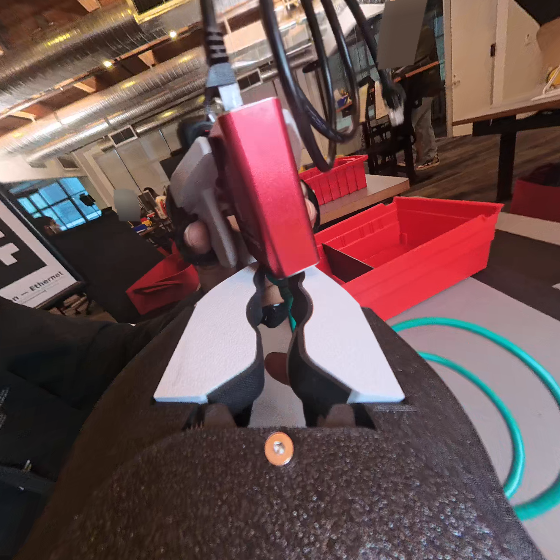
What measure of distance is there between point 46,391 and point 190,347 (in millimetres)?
360

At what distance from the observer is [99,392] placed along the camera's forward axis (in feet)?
1.063

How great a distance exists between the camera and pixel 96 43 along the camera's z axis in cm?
264.8

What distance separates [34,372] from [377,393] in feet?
1.338

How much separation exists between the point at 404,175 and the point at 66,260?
3864mm

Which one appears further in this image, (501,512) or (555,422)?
(555,422)

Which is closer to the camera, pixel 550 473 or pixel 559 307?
pixel 550 473

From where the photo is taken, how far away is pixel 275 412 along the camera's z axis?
0.300 m

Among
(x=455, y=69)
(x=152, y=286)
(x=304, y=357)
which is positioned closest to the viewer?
(x=304, y=357)

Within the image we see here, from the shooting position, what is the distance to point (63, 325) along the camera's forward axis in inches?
13.11

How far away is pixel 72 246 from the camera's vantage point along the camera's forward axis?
34.89 inches

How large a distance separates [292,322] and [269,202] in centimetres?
23.4

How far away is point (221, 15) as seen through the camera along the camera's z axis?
366.0cm

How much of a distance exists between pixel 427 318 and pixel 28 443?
0.504 m

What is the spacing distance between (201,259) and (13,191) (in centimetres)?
707.3

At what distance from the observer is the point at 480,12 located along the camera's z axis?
3568mm

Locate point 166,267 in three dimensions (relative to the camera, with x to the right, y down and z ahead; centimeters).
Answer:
(-54.4, -5.8, 115.2)

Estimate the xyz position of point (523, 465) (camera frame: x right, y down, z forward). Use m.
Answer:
(0.191, 0.145, 0.187)

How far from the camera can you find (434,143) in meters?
3.375

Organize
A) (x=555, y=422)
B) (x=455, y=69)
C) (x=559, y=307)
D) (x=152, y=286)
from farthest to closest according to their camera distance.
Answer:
(x=455, y=69) → (x=152, y=286) → (x=559, y=307) → (x=555, y=422)

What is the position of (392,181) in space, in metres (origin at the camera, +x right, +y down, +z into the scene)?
(0.374, -0.328, 0.798)

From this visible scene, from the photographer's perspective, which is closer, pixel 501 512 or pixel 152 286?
pixel 501 512

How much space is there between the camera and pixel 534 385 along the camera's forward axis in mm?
229
